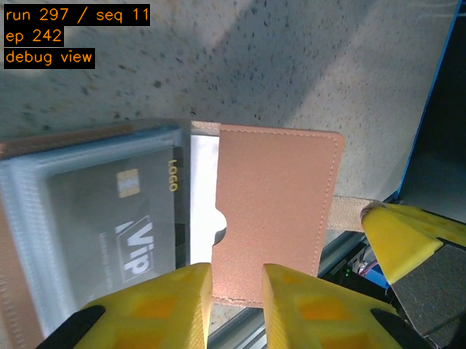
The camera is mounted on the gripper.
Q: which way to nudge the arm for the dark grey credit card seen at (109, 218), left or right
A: left
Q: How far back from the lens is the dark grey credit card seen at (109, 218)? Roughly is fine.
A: ~11 centimetres
